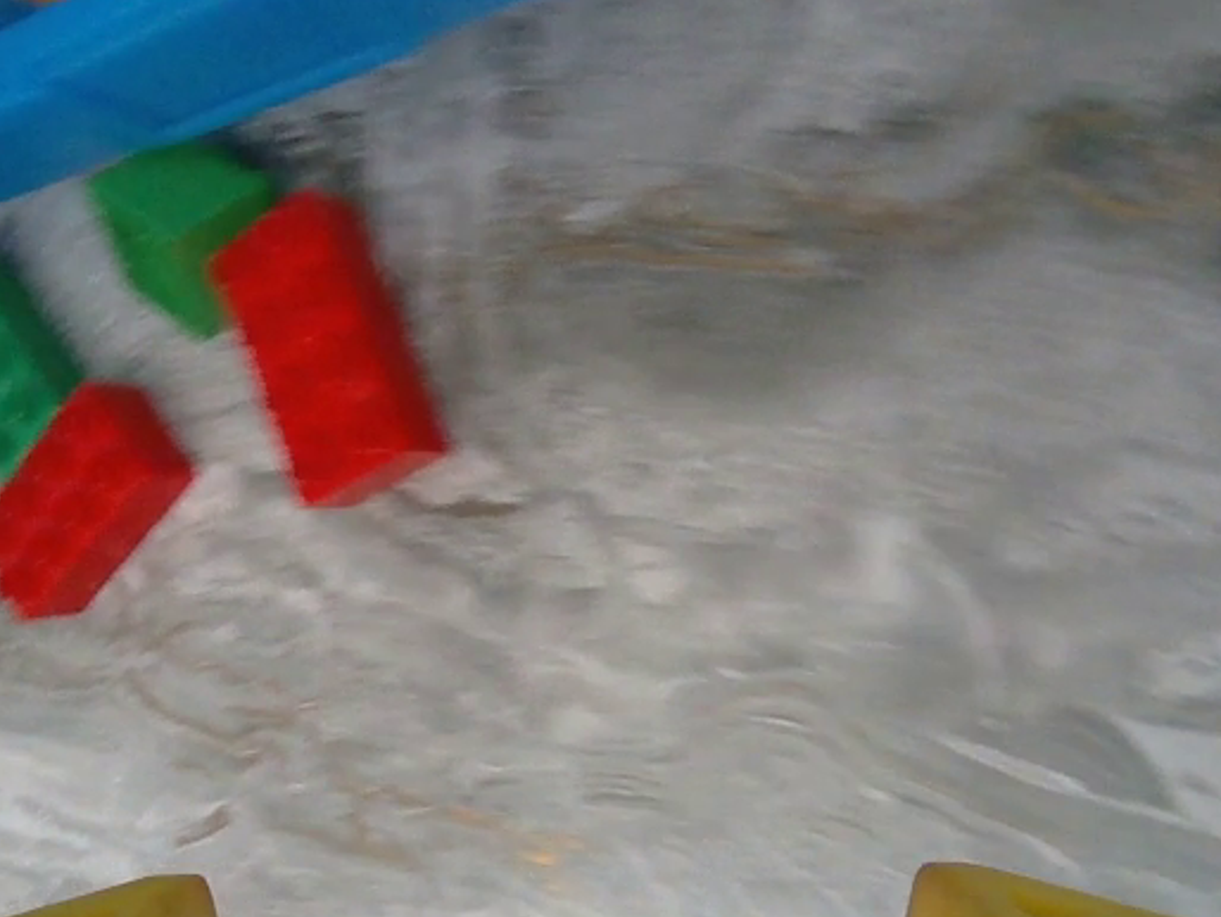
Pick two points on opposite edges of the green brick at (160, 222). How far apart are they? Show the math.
Physical size ≈ 3.2 cm
Edges: (93, 196), (223, 248)
Apparent size = √((223 − 93)² + (248 − 196)²) = 140 px
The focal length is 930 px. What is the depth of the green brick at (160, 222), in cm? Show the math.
Depth = focal length × physical size / apparent size = 930 × 3.2 / 140 = 21.3 cm
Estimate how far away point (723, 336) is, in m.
0.184
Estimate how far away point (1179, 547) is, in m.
0.154
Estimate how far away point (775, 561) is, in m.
0.183
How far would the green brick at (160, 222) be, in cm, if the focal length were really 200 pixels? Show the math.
Depth = focal length × physical size / apparent size = 200 × 3.2 / 140 = 4.6 cm
